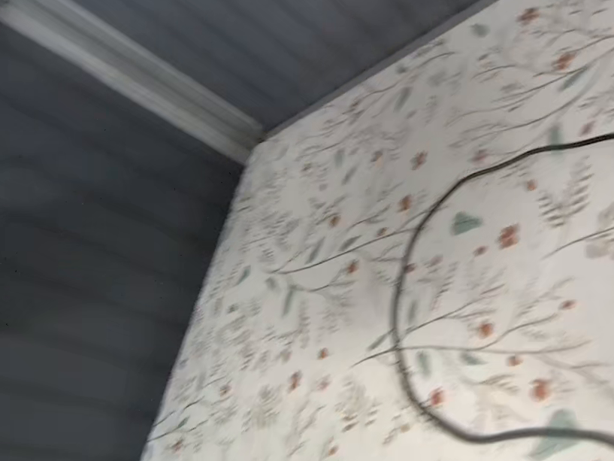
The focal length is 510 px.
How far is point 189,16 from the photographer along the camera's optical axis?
68.5 cm

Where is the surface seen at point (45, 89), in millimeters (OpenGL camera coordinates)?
(-310, 165, -744)

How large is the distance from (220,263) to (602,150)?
54.1cm

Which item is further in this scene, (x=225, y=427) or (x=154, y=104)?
(x=154, y=104)

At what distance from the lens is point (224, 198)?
2.767 ft

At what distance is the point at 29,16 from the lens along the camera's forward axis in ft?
2.407

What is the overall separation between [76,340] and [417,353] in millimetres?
501

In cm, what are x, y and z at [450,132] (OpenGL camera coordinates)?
(12.2, 7.8, -41.7)

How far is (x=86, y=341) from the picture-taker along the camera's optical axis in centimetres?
71.5

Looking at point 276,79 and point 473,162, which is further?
point 276,79

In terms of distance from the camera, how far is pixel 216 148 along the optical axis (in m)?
0.851

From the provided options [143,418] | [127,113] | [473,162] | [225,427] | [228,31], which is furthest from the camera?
[127,113]

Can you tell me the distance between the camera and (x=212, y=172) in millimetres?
842

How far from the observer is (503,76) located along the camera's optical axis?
0.387 meters

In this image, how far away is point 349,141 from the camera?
565 mm

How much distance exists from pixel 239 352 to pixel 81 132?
0.368 m

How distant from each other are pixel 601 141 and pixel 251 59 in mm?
527

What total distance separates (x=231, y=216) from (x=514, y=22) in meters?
0.482

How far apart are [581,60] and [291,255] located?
348mm

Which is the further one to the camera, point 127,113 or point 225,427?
point 127,113

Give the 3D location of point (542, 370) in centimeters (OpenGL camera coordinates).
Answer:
(12.9, -7.3, -25.8)

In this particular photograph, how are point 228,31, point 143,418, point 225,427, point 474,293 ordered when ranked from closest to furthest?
point 474,293 < point 225,427 < point 228,31 < point 143,418

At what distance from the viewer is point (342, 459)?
1.210 ft
